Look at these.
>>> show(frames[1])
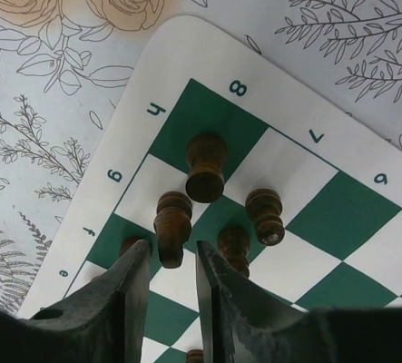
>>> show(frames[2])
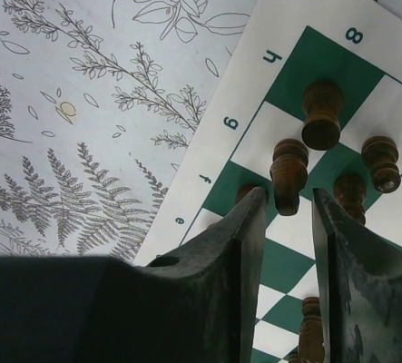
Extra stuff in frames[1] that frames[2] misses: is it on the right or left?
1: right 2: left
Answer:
1
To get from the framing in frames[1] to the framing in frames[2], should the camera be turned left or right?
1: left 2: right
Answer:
1
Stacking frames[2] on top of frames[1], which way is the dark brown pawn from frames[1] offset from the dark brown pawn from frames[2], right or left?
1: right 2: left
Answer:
2
